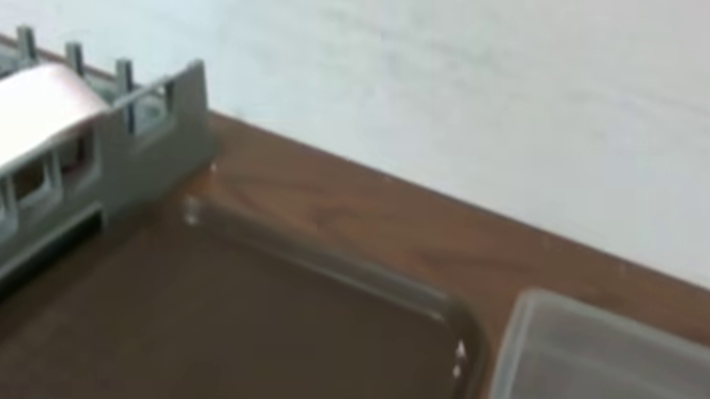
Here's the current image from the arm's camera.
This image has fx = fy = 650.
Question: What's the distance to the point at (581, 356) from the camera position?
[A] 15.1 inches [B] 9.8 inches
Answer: A

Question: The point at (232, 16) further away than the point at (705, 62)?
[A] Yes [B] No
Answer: A

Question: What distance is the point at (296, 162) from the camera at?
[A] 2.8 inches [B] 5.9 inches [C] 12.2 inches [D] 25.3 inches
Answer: D

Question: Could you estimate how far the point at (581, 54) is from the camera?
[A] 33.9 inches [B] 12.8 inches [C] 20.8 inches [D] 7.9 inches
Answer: C

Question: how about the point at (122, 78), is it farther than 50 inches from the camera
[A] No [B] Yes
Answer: A

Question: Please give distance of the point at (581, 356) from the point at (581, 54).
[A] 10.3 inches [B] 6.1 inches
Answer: A

